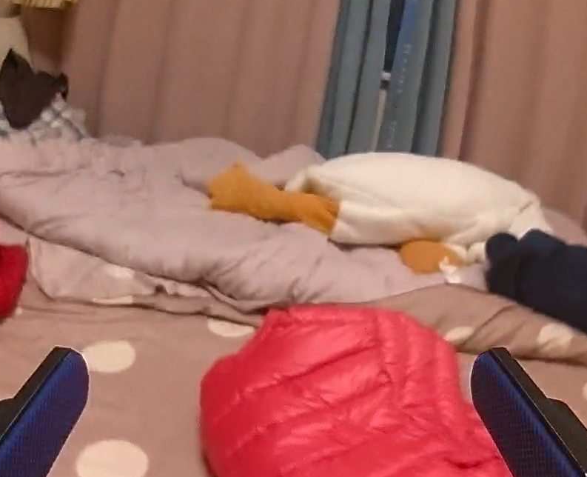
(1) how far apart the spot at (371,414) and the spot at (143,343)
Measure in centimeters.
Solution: About 34.3 cm
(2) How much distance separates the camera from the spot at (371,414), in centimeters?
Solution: About 32.0 cm
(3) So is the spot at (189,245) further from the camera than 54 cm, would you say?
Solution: Yes
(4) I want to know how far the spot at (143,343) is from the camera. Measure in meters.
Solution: About 0.554 m
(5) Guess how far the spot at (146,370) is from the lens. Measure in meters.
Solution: About 0.504 m
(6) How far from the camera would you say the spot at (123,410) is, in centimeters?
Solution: About 43.2 cm
